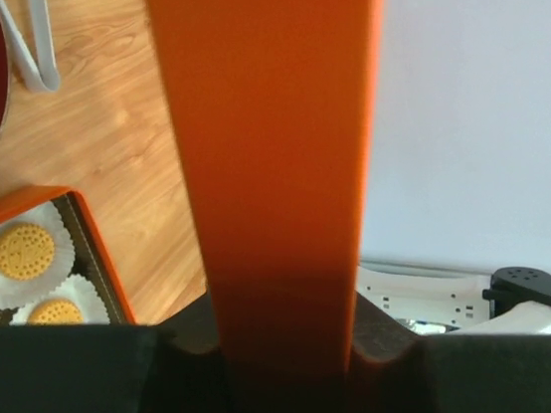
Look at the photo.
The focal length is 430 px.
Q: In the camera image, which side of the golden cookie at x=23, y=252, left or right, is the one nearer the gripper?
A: right
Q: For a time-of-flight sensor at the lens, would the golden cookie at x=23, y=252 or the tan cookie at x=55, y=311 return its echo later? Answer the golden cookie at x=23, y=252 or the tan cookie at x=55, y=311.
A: the golden cookie
